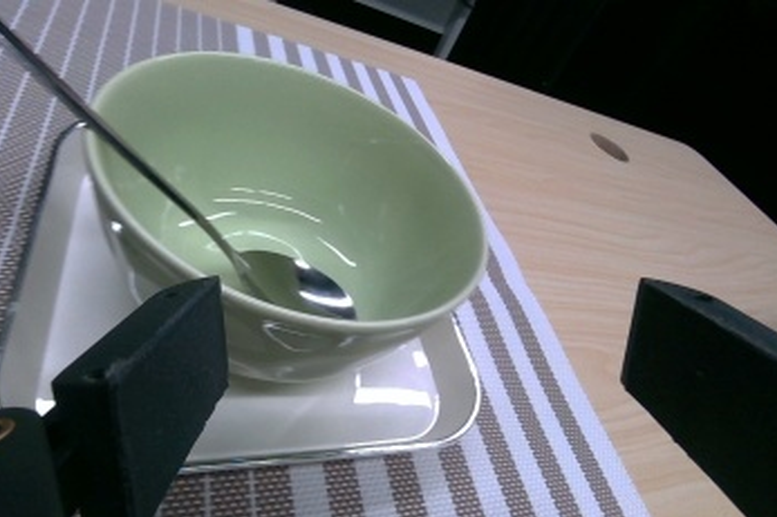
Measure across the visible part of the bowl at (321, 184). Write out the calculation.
Real size ≈ 11.0 cm
Edges: (109, 82), (424, 329)
Apparent size = √((424 − 109)² + (329 − 82)²) = 400 px
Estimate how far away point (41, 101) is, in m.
0.217
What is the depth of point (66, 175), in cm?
18.1
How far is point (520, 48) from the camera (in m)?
2.440
